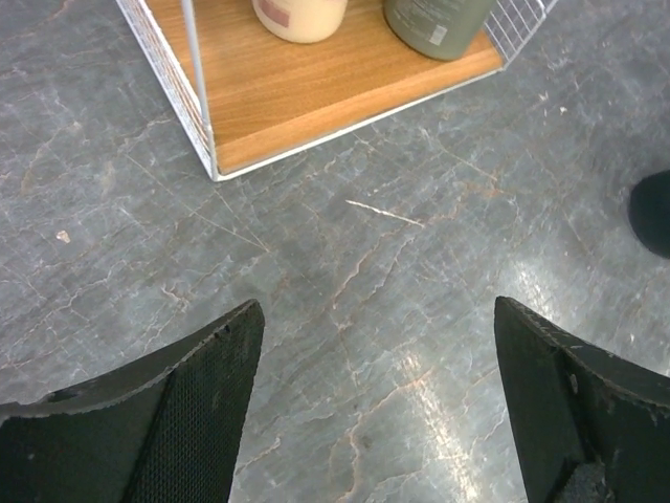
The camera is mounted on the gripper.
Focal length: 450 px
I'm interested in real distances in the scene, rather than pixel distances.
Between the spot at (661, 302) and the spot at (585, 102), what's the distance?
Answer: 21.8 cm.
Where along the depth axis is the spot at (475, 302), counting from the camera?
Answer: 36.6 cm.
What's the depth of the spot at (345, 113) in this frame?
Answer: 37.9 cm.
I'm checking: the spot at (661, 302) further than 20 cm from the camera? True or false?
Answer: True.
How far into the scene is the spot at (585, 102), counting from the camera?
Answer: 44.9 cm.
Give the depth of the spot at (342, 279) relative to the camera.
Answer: 35.3 cm.
